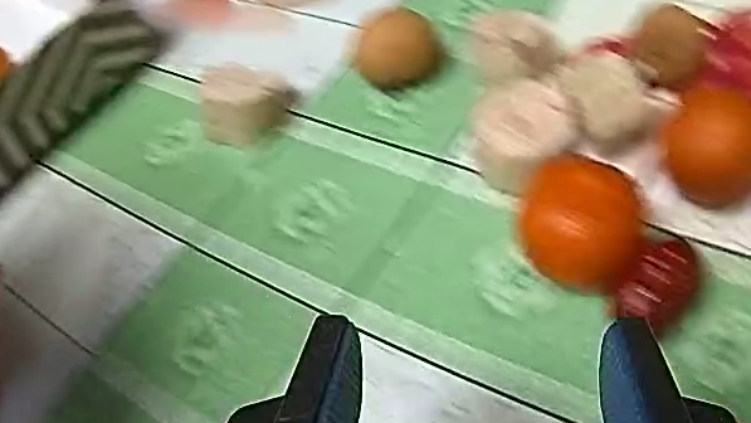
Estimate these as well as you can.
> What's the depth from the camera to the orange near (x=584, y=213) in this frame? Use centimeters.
18.4 centimeters
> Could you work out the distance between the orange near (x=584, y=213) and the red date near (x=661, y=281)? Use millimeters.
25 millimeters
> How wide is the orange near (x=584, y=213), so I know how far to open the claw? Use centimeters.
3.1 centimeters
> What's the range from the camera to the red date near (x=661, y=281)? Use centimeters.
17.5 centimeters
